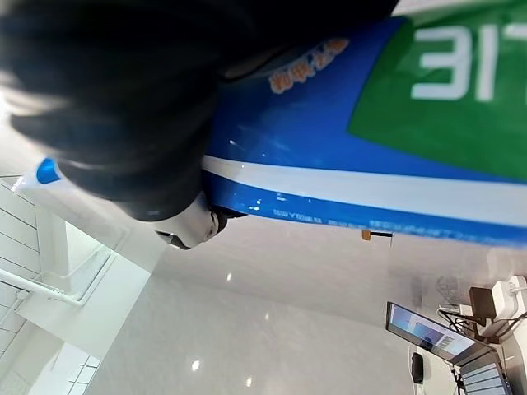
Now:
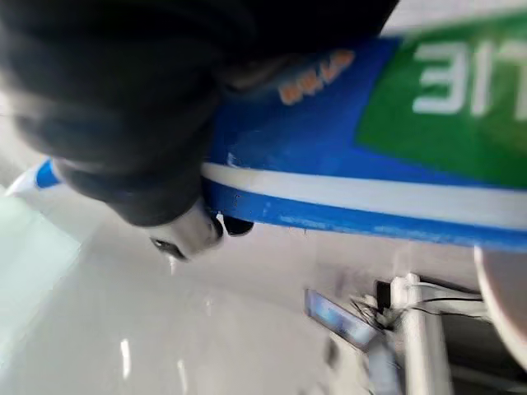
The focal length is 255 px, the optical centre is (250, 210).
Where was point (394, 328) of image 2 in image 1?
[501, 341]
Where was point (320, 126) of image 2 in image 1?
moved
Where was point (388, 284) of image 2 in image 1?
[488, 290]
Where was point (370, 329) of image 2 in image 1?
[470, 343]
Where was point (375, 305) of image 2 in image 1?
[472, 315]
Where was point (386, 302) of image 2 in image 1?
[488, 311]
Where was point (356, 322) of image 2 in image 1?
[450, 335]
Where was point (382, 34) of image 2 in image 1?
moved
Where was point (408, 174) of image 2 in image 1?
moved
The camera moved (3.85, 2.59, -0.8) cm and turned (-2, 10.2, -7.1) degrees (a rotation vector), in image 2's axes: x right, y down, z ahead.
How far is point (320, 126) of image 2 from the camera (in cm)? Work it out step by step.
In image 1: it moved, so can't triangulate
Depth ≈ 8.4 cm
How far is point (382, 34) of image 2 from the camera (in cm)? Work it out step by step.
In image 1: it moved, so can't triangulate
Depth ≈ 7.1 cm
